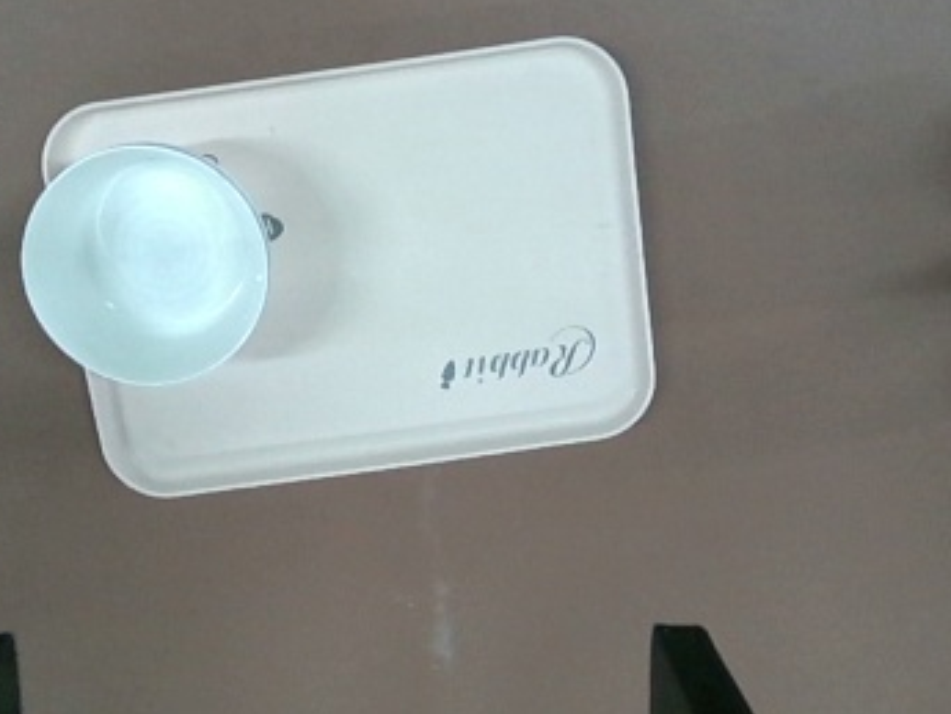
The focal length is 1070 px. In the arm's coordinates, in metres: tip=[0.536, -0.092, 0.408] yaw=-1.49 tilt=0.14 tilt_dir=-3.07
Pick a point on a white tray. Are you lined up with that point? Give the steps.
White tray: at (458, 310)
Where the gripper would land: (389, 184)
Offset right in the picture ≈ 0.036 m
Offset up in the picture ≈ -0.070 m
Picture right, in the arm's axes = (cos(yaw), sin(yaw)) = (cos(-1.49), sin(-1.49)) = (0.081, -0.997)
Picture up, in the arm's axes = (-sin(yaw), cos(yaw)) = (0.997, 0.081)
Move = offset right * picture right + offset up * picture up = 0.036 * (0.081, -0.997) + (-0.070) * (0.997, 0.081) = (-0.067, -0.042) m
Target = tip + move = (0.536, -0.092) + (-0.067, -0.042) = (0.469, -0.134) m
Distance to move = sqrt((-0.067)^2 + (-0.042)^2) = 0.079 m
Lined up (within 0.02 m)? 0.079 >= 0.02, so no
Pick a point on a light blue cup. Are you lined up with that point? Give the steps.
Light blue cup: at (144, 249)
Where the gripper would land: (389, 184)
Offset right in the picture ≈ -0.128 m
Offset up in the picture ≈ -0.029 m
Picture right, in the arm's axes = (cos(yaw), sin(yaw)) = (cos(-1.49), sin(-1.49)) = (0.081, -0.997)
Picture up, in the arm's axes = (-sin(yaw), cos(yaw)) = (0.997, 0.081)
Move = offset right * picture right + offset up * picture up = -0.128 * (0.081, -0.997) + (-0.029) * (0.997, 0.081) = (-0.039, 0.125) m
Target = tip + move = (0.536, -0.092) + (-0.039, 0.125) = (0.497, 0.033) m
Distance to move = sqrt((-0.039)^2 + 0.125^2) = 0.131 m
Lined up (within 0.02 m)? 0.131 >= 0.02, so no
